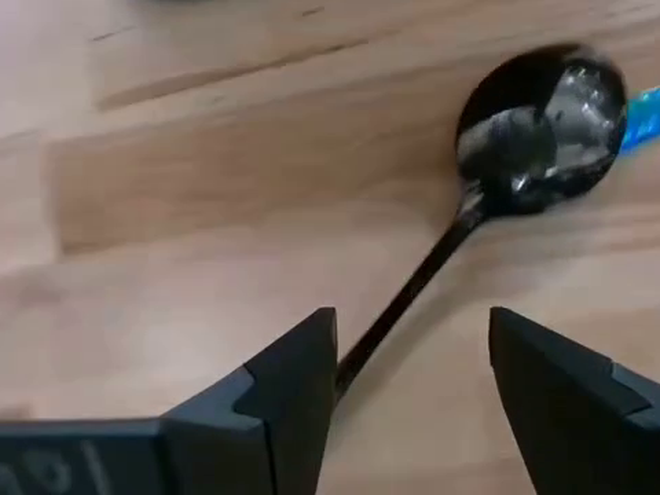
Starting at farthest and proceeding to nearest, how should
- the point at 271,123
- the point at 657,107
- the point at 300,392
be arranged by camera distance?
the point at 271,123 > the point at 657,107 > the point at 300,392

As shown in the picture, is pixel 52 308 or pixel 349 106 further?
pixel 52 308

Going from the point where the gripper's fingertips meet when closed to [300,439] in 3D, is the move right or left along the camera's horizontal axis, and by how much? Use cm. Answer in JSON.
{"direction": "left", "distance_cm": 2.7}

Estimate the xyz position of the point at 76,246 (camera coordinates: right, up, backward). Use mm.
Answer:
(-81, 0, -153)

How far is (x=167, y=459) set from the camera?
37mm

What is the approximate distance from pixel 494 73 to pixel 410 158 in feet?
0.104

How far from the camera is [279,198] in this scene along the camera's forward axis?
0.135m

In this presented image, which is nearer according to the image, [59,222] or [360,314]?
[360,314]

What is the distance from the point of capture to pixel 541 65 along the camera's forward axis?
0.109 meters

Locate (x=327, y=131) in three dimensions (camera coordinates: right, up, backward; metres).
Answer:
(0.000, 0.034, -0.132)

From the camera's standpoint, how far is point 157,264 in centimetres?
14.5

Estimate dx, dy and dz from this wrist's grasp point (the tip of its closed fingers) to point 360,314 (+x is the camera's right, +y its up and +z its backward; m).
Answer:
(-0.013, -0.001, -0.021)

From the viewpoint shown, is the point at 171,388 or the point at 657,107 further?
the point at 171,388

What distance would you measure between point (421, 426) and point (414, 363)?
18mm

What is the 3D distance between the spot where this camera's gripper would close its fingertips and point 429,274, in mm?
17

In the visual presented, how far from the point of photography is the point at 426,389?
0.123 m

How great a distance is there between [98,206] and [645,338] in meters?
0.166

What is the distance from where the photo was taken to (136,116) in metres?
0.148

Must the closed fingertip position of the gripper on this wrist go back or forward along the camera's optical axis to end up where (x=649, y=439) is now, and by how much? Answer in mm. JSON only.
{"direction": "back", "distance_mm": 58}

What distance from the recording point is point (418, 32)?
0.412 feet

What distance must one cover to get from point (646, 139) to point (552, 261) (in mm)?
40

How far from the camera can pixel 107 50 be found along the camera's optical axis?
151 millimetres

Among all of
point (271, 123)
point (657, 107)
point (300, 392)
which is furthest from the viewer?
point (271, 123)

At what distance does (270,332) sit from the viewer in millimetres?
135

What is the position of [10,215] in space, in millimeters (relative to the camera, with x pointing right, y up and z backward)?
(-106, 11, -160)

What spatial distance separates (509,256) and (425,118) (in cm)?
4.5

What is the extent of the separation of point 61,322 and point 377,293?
0.343 feet
